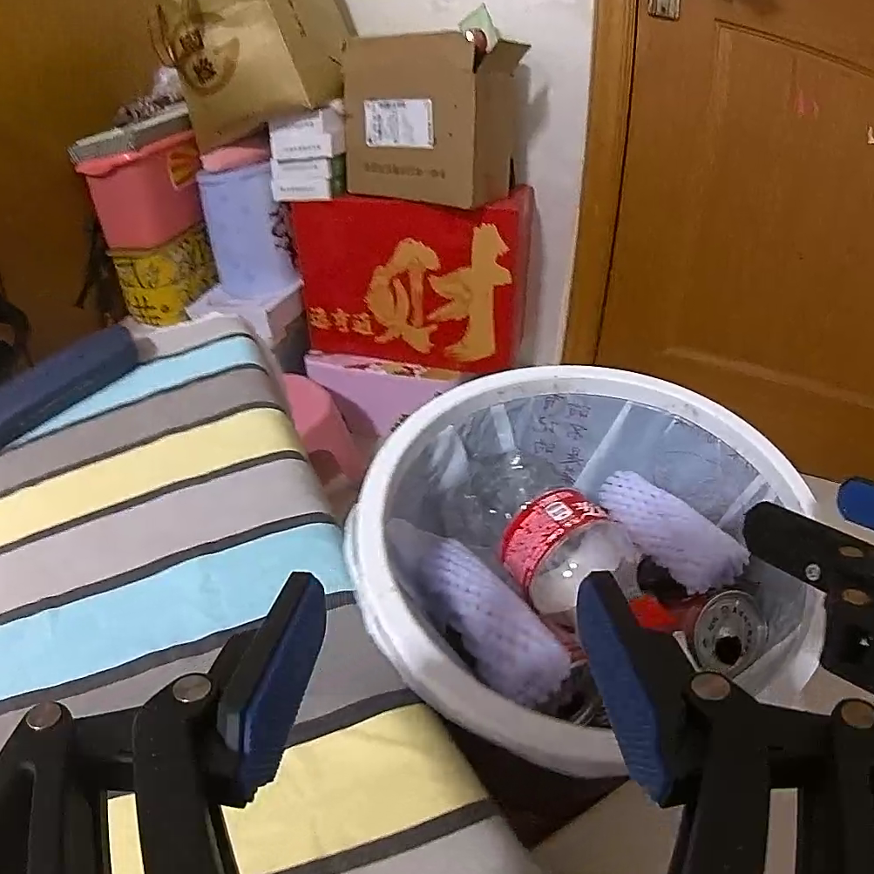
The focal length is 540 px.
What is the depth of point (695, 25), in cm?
55.0
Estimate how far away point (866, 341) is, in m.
0.75
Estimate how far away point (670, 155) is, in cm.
70.2
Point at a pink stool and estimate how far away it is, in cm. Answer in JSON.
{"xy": [319, 423], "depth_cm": 83.2}
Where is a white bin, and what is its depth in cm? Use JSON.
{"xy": [711, 458], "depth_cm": 30.4}
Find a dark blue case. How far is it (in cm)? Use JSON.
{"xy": [101, 356], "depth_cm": 32.3}
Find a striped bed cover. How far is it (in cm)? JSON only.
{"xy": [86, 565], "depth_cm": 21.5}
